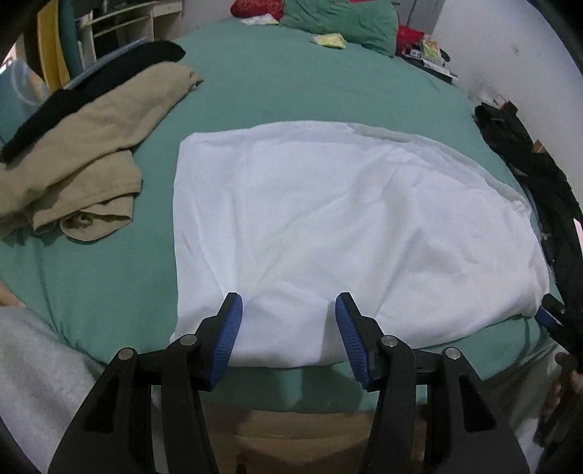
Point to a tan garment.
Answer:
(83, 153)

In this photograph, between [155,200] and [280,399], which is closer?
[280,399]

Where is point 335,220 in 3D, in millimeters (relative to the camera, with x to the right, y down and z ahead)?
(36, -14, 174)

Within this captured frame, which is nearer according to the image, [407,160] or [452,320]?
[452,320]

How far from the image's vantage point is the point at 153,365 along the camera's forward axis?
2.48 inches

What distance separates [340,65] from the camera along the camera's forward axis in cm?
43.3

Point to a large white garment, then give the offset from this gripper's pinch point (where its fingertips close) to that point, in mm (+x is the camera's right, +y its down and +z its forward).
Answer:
(327, 226), offset (30, -44, 38)

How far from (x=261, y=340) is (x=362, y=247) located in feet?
0.32

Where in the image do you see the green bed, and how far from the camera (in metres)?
(292,84), 0.310 metres

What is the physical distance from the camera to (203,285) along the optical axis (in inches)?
5.17

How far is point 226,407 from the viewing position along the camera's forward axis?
0.337 ft

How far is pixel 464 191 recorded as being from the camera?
9.32 inches

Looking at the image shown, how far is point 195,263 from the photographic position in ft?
0.45

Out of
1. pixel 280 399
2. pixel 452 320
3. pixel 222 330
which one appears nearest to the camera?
pixel 222 330

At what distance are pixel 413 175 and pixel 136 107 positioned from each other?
13.25 inches

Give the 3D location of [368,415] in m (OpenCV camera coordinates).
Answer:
(0.053, 0.119, 0.110)

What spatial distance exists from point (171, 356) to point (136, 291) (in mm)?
93

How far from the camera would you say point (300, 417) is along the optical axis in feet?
0.35

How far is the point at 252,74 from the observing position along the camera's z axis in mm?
318

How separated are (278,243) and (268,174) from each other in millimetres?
68
